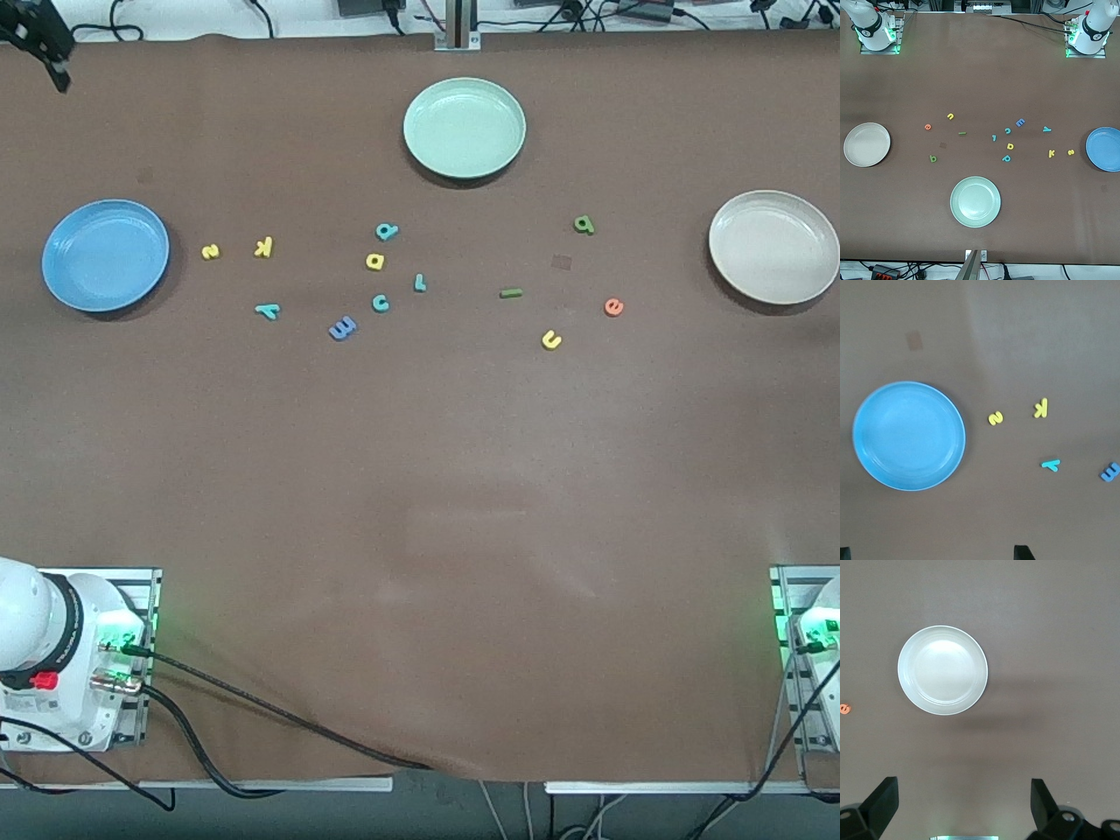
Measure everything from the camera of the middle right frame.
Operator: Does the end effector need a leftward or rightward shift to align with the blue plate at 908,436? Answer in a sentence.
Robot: Aligning the TCP with the blue plate at 908,436 requires a shift to the left.
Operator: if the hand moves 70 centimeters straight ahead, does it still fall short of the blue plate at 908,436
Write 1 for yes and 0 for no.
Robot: 0
